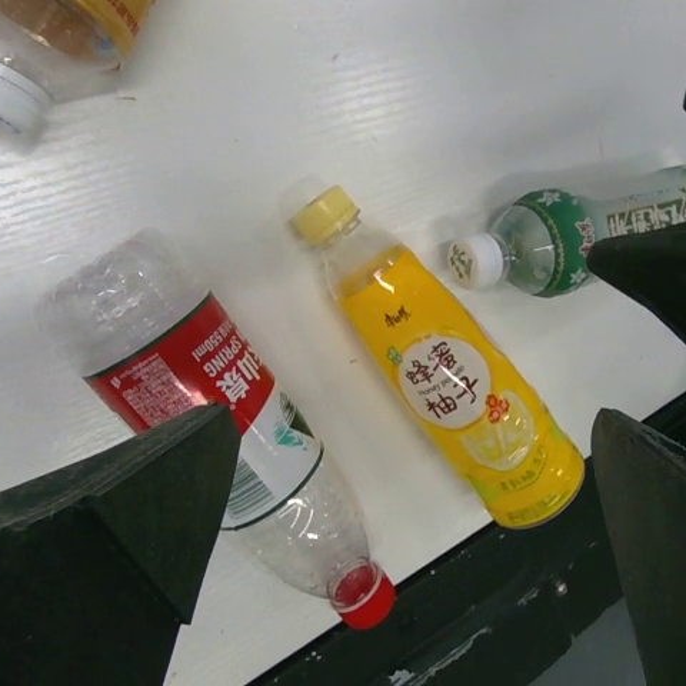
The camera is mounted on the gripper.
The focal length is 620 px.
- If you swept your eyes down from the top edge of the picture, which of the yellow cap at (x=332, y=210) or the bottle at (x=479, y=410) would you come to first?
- the yellow cap
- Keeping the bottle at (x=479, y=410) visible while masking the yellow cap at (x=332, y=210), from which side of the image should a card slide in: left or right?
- left
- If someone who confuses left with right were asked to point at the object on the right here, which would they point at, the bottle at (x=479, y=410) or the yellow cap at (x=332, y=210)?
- the yellow cap
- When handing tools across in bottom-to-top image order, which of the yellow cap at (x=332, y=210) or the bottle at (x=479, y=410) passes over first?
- the bottle
